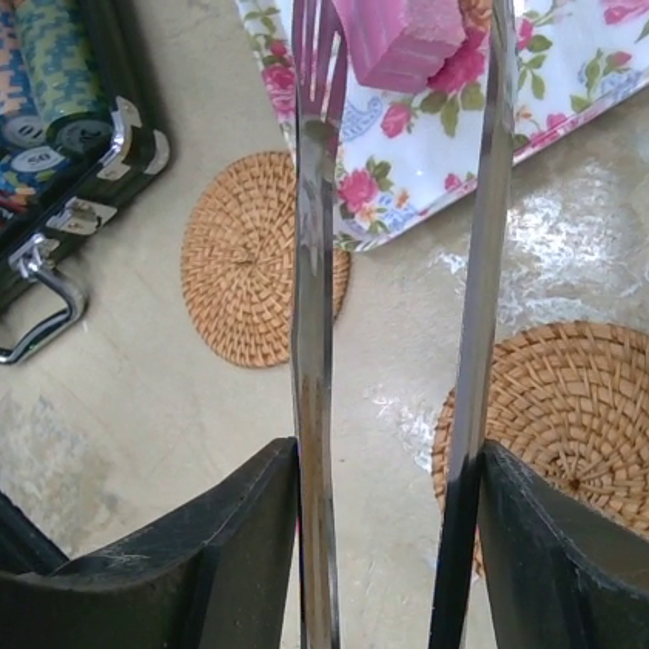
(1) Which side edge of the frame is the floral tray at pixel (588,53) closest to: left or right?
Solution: right
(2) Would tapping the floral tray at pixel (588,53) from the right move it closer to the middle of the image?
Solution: yes
